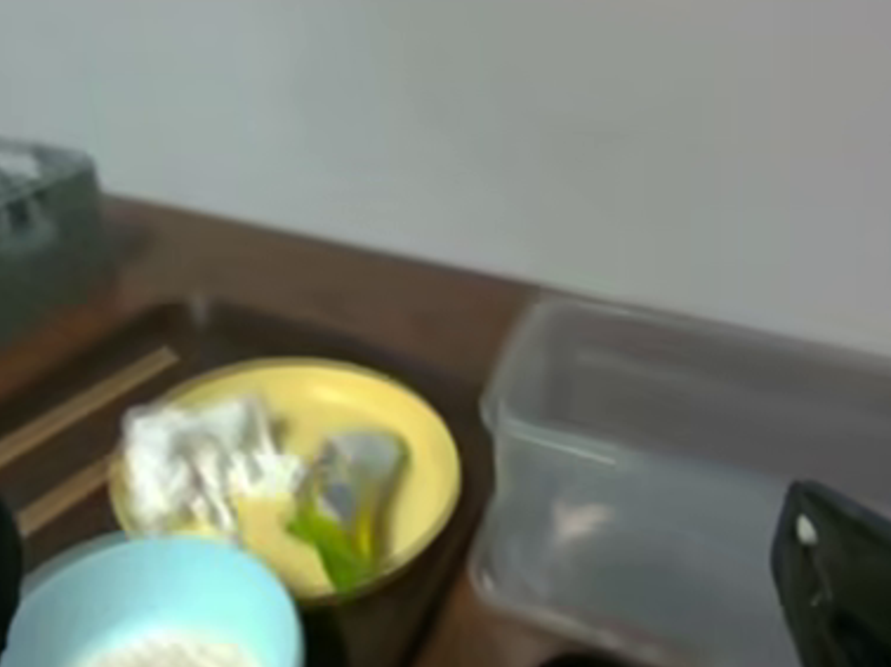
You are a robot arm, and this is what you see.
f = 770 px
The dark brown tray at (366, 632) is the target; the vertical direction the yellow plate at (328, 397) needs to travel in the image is down.
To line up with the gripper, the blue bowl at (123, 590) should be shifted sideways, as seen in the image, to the right.
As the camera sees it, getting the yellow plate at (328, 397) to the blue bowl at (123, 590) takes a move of 7.7 centimeters left, 5.7 centimeters down and 16.0 centimeters back.
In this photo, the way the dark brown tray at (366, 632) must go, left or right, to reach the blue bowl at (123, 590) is left.
